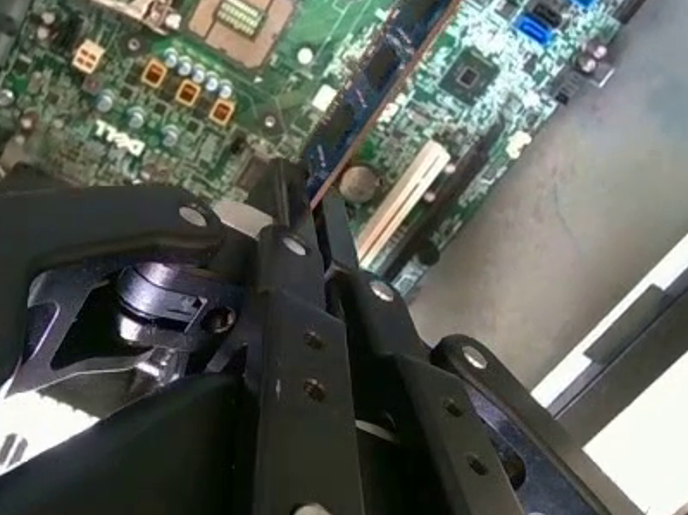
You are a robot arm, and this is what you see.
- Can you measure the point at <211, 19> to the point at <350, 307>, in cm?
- Straight line: 22.8 cm.
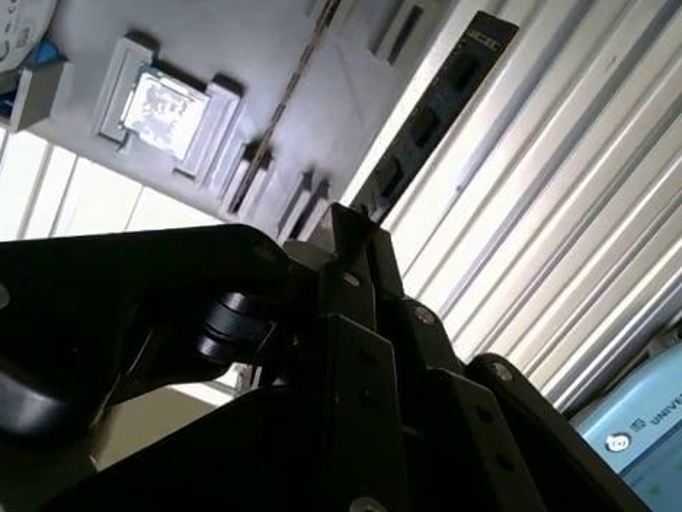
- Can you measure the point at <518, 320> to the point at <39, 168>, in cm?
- Straight line: 30.6 cm.
